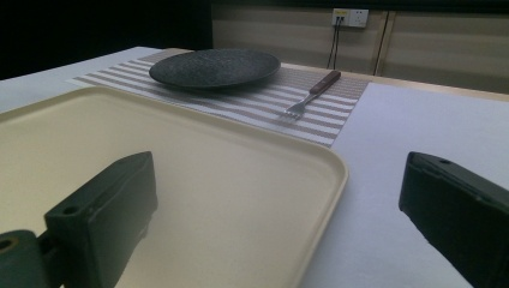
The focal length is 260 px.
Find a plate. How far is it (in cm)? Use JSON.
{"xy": [214, 69], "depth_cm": 45.0}
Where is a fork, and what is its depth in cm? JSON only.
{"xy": [295, 111], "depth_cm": 31.9}
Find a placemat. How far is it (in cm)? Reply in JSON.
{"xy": [253, 105], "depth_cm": 33.8}
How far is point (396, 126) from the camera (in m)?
0.282
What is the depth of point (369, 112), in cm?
31.3
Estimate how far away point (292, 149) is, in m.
0.238
